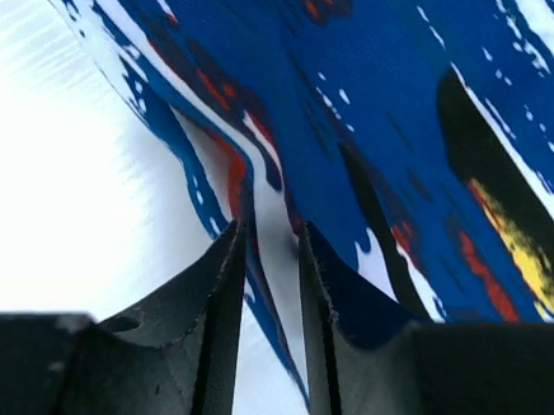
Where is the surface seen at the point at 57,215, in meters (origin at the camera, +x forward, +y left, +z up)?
(0.181, 0.080, -0.003)

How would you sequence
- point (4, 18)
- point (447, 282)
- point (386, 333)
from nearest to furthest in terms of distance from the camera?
point (386, 333) < point (4, 18) < point (447, 282)

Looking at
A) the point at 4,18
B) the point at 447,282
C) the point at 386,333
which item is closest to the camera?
the point at 386,333

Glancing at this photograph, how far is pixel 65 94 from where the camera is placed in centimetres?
17.3

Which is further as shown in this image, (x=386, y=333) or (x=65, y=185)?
(x=65, y=185)

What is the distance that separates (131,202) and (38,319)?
15.3cm

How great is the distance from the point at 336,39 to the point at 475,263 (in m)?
0.103

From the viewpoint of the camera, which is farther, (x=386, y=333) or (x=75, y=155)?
(x=75, y=155)

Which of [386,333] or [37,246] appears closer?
[386,333]

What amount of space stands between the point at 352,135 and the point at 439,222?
4.9cm

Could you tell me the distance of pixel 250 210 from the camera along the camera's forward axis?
17.8 centimetres

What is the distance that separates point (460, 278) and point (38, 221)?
16.2 centimetres

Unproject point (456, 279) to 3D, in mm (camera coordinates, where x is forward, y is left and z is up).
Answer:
(200, -72, -29)

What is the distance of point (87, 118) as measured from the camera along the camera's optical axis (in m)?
0.176

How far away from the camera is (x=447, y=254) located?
197 mm

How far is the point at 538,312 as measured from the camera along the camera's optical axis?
0.206 metres

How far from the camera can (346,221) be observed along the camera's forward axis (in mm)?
189

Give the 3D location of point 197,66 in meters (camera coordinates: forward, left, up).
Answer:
(0.161, 0.026, 0.046)

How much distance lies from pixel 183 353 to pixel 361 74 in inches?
5.53

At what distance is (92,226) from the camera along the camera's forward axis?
184 mm

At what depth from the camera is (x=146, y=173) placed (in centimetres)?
18.3

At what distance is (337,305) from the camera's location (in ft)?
0.298

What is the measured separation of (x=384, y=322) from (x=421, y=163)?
118 millimetres
